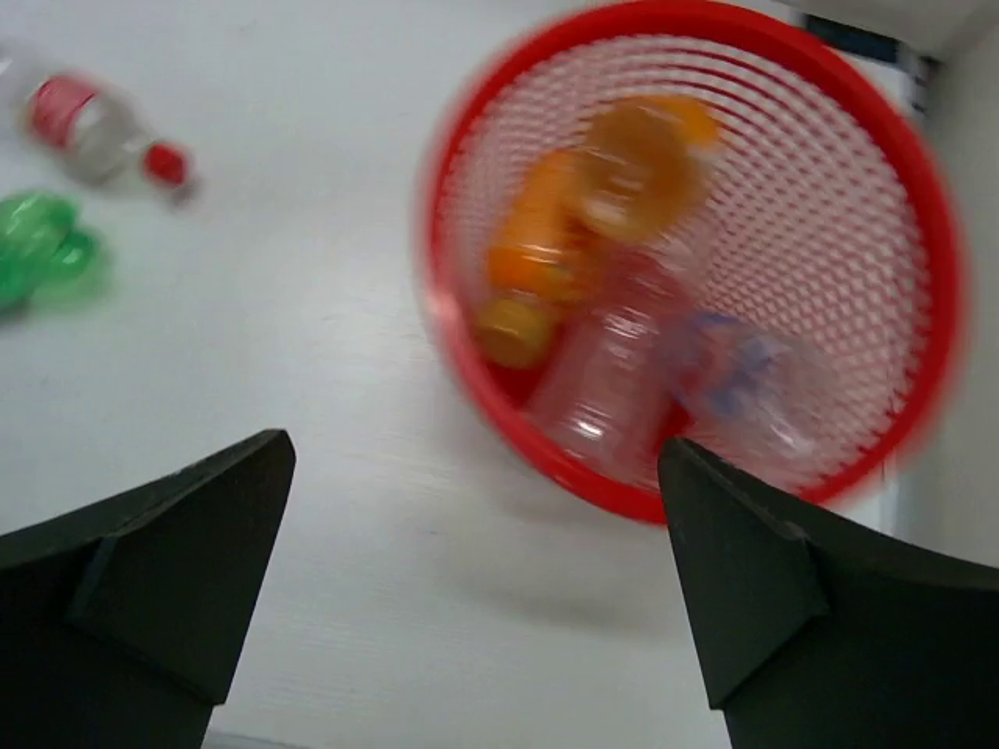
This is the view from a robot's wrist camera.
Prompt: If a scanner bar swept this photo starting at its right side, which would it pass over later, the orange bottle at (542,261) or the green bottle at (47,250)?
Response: the green bottle

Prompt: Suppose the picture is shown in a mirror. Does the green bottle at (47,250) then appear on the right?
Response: yes

